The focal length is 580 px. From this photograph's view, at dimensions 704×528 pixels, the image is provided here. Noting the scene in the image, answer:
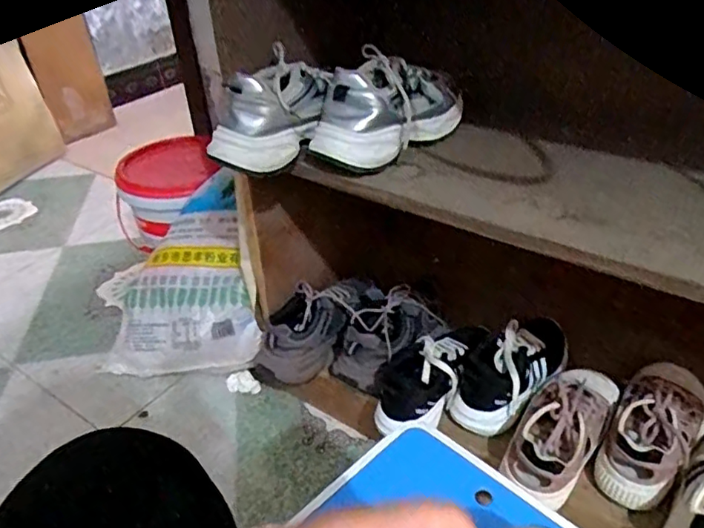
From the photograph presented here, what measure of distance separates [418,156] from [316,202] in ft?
0.837

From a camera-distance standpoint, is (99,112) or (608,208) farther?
(99,112)

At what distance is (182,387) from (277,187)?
1.421 feet

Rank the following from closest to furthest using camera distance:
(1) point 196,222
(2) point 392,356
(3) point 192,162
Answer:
(2) point 392,356, (1) point 196,222, (3) point 192,162

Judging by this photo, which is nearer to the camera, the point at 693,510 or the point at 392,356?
the point at 693,510

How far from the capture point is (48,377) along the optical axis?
1093mm

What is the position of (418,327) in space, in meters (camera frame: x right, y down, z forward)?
(0.105, 0.101, 0.917)

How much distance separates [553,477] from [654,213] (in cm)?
32.5

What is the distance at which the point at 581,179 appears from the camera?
666mm

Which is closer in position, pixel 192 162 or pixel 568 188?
pixel 568 188

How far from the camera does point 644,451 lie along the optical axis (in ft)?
2.246

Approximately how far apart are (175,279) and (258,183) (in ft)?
0.864

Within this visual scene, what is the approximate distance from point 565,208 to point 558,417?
0.279 m

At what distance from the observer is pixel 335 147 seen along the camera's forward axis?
68.1 centimetres

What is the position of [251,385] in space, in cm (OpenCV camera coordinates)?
(-17.8, 21.6, 102.9)

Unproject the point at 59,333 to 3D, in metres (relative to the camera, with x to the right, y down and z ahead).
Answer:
(-0.607, 0.144, 1.200)

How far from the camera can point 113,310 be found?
1218 mm

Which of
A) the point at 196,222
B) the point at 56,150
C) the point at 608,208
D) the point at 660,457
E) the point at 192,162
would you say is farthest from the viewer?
the point at 56,150

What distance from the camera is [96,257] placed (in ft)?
4.319

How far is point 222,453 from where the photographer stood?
941mm

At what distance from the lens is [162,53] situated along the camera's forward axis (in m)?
2.476

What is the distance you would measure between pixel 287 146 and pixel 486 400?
43.3cm

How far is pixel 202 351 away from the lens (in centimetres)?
97.9
